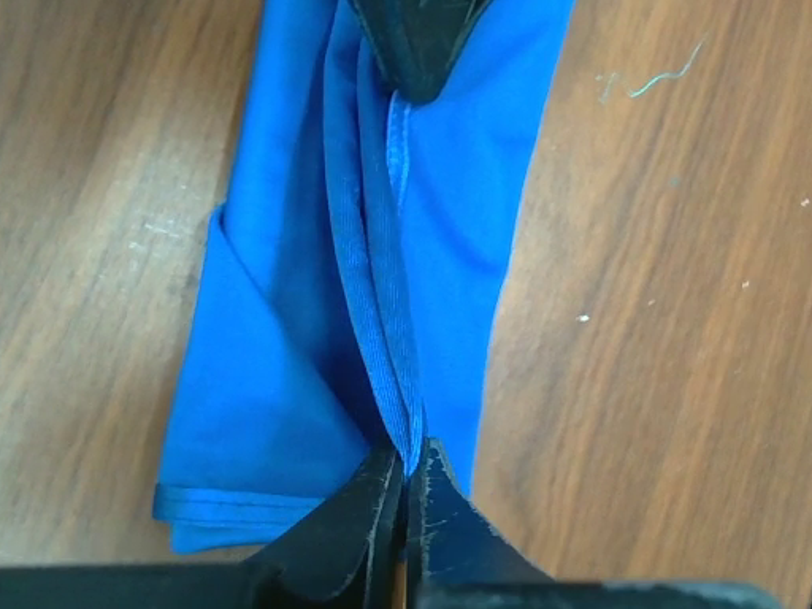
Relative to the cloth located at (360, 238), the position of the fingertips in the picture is lower.
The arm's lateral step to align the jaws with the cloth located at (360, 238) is 0.015 m to the left.
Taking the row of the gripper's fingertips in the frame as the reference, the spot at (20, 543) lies below it.
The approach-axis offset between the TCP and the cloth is 0.056 m.
